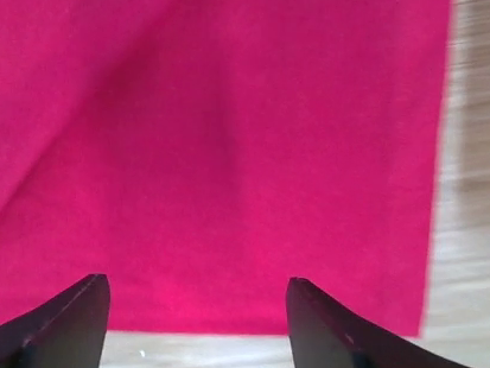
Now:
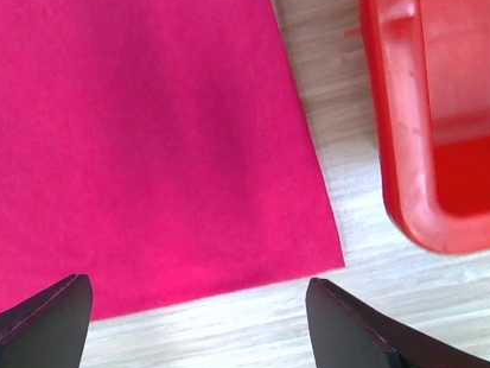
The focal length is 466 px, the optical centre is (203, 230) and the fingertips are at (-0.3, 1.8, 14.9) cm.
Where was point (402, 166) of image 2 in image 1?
out of view
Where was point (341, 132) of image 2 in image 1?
out of view
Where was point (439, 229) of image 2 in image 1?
out of view
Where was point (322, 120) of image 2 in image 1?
[482, 201]
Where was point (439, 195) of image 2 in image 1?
out of view
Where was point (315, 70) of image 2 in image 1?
[487, 151]
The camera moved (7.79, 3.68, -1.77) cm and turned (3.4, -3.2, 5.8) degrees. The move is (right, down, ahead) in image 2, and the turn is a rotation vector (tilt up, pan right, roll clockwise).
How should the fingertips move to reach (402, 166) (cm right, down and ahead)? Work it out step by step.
Match in image 1: out of view, so can't triangulate
Depth ≈ 13.9 cm
Right of the camera = (x − centre x) × depth / focal length = (402 − 203) × 13.9 / 466 = 5.9 cm
Down from the camera = (y − centre y) × depth / focal length = (166 − 230) × 13.9 / 466 = -1.9 cm
From the fingertips = (right, down, depth) − fingertips = (5.9, -1.9, 13.9) − (-0.3, 1.8, 14.9) = (6.2, -3.7, -1.0) cm
Between the fingers? no
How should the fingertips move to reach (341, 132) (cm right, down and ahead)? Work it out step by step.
Match in image 1: out of view, so can't triangulate
Depth ≈ 21.4 cm
Right of the camera = (x − centre x) × depth / focal length = (341 − 203) × 21.4 / 466 = 6.3 cm
Down from the camera = (y − centre y) × depth / focal length = (132 − 230) × 21.4 / 466 = -4.5 cm
From the fingertips = (right, down, depth) − fingertips = (6.3, -4.5, 21.4) − (-0.3, 1.8, 14.9) = (6.6, -6.3, 6.5) cm
Between the fingers? no
